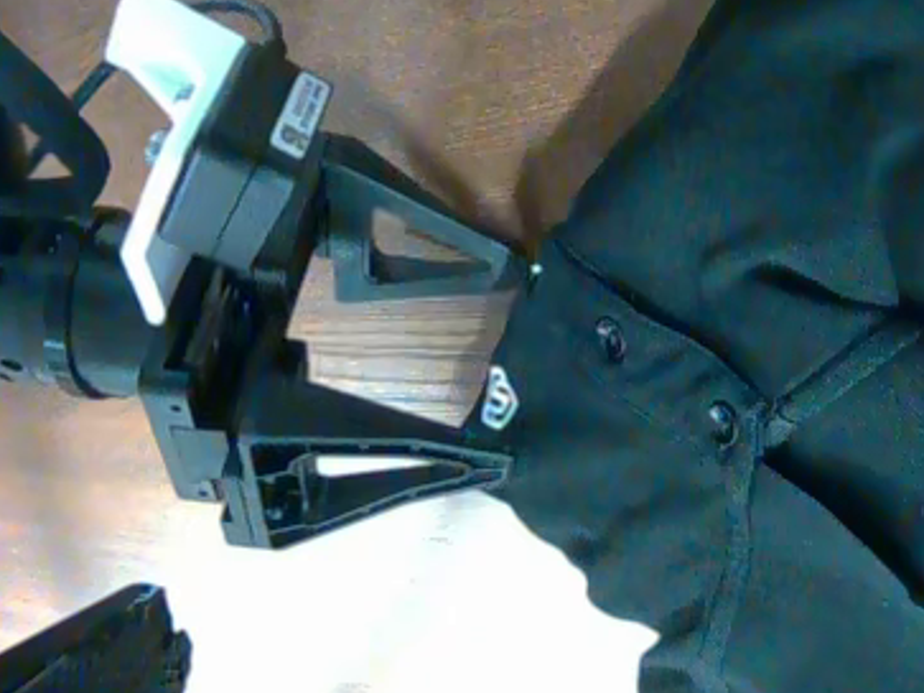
(1) You're looking through the wrist camera. How would you move to aim straight at the small white tag near (309, 92) in cm?
Solution: 6.3 cm left and 3.9 cm up.
(2) Project the fingertip-to-black garment near (904, 383) vector onto the approach axis: how long is it in cm?
Solution: 10.2 cm ahead.
(3) How far forward until the jaws are level with the small white tag near (309, 92) in cm?
Solution: I'd say 13.8 cm.
(4) Determine the left-right offset of the black garment near (904, 383) from the fingertips. Measure in cm.
Solution: 8.2 cm right to line up with the black garment near (904, 383).
